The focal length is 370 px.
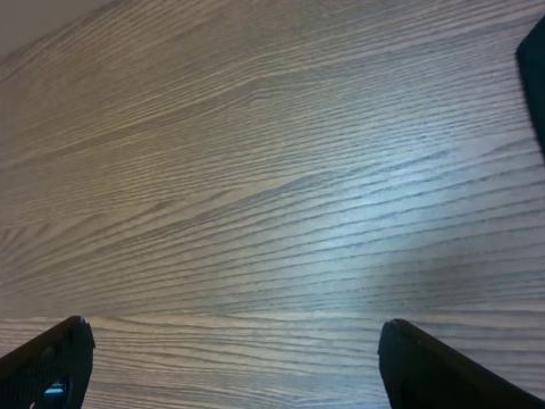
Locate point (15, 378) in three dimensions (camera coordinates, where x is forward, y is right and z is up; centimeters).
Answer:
(6.0, -4.5, -3.1)

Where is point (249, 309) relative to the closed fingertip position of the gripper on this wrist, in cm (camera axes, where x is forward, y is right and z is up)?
(25.4, -1.3, -6.5)

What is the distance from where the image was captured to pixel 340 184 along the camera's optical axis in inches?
12.85

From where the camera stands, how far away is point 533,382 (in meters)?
0.28

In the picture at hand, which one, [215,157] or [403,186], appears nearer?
[403,186]

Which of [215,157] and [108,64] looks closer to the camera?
[215,157]

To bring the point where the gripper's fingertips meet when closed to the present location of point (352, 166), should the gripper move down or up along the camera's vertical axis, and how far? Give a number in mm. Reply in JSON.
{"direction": "up", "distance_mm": 67}

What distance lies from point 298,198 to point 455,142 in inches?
5.19

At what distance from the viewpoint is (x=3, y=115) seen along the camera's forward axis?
0.49m

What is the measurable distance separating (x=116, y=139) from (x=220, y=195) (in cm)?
15.6

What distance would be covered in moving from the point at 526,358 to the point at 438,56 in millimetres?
233

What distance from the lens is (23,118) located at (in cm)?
47.3

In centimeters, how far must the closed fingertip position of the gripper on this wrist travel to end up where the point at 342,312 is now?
24.3

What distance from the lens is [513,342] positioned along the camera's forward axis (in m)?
0.28

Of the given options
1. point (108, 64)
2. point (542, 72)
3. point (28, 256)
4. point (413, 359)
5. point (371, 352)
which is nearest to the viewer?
point (413, 359)

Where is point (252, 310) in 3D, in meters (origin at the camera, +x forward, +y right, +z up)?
(0.347, -0.019, -0.100)

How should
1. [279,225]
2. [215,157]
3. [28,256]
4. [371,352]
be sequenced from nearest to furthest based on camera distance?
[371,352]
[279,225]
[215,157]
[28,256]

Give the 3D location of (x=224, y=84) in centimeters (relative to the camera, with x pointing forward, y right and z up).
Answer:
(37.0, -4.9, 12.1)

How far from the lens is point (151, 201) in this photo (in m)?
0.39

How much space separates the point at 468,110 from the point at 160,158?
0.945ft

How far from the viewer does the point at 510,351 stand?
0.28 metres

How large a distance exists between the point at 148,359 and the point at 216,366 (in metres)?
0.08

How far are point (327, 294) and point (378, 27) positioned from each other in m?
0.23

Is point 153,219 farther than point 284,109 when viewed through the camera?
Yes

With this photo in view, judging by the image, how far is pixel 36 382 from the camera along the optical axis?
6.6 centimetres

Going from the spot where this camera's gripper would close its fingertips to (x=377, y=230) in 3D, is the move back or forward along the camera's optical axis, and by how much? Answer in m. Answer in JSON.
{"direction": "forward", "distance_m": 0.220}

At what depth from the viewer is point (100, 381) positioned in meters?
0.40
